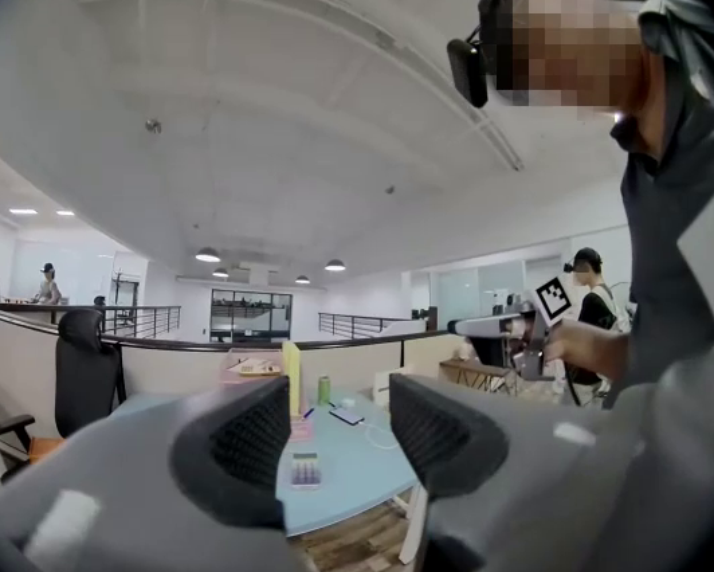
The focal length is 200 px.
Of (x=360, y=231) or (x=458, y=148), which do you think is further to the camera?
(x=360, y=231)

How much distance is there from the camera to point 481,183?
3.13 m

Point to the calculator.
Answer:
[305, 471]

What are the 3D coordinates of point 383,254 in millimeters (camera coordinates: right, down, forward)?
(682, -816, 5177)

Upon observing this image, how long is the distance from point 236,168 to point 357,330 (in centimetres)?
542.2

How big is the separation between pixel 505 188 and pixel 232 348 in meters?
4.16

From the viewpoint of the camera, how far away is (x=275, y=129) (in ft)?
7.26

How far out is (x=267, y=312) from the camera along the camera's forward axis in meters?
7.21

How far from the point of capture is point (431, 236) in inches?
159.75

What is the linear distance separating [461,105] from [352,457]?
10.154ft

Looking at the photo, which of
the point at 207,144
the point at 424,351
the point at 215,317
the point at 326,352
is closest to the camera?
the point at 326,352

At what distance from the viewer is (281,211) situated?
4.41 metres

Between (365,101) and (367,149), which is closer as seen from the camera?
(365,101)

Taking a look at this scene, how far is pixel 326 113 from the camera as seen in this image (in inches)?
80.59

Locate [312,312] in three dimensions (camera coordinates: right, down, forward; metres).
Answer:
(-1.684, 0.996, 7.436)

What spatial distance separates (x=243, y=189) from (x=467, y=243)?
4.46m

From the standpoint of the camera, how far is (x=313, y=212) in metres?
4.59

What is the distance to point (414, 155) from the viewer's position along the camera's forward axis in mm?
2819
